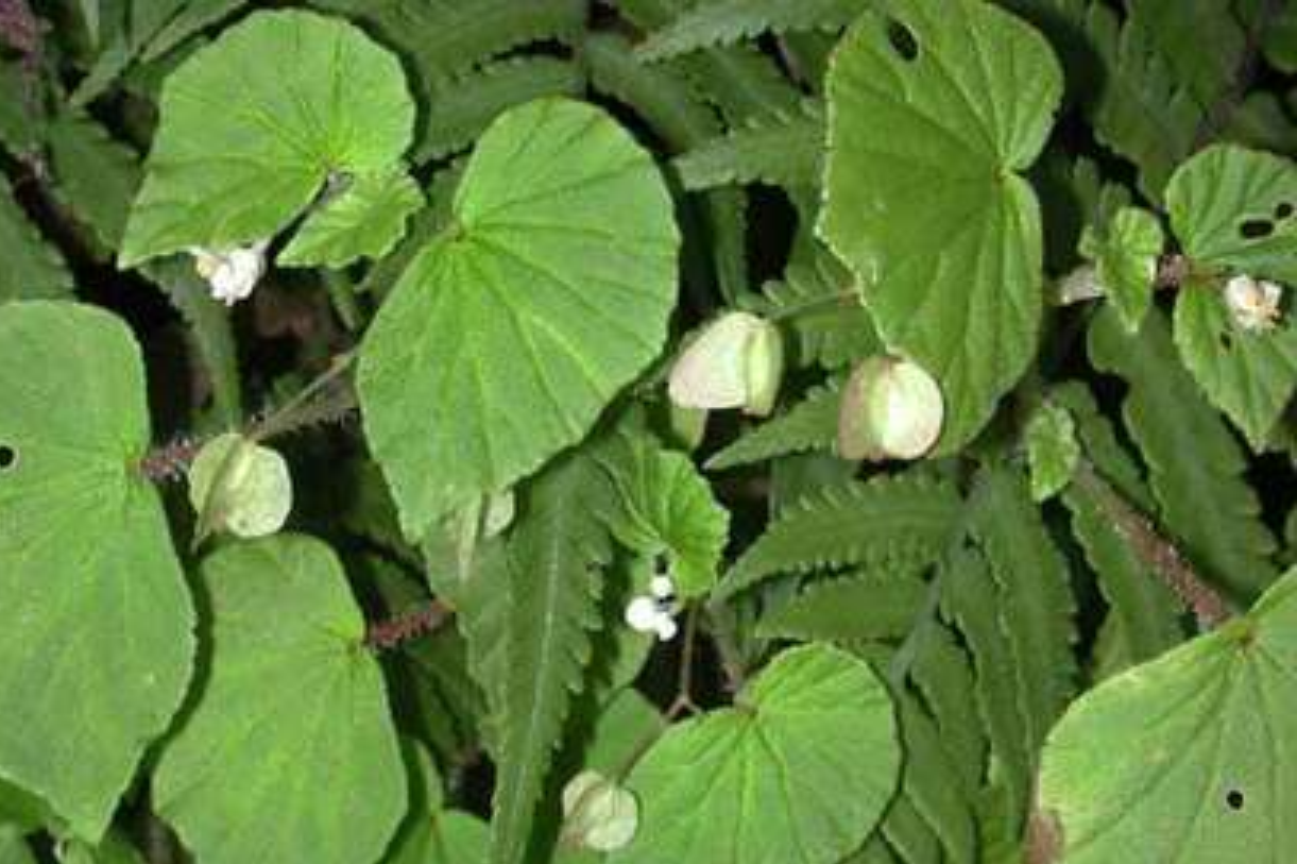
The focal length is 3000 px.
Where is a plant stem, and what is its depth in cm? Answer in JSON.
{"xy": [1155, 549], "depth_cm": 47.4}
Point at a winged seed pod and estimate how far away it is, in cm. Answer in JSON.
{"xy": [731, 368], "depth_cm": 44.4}
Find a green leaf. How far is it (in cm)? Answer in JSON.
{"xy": [30, 553], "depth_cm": 44.6}
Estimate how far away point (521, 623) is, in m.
0.448
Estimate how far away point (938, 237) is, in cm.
41.4
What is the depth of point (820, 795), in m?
0.474
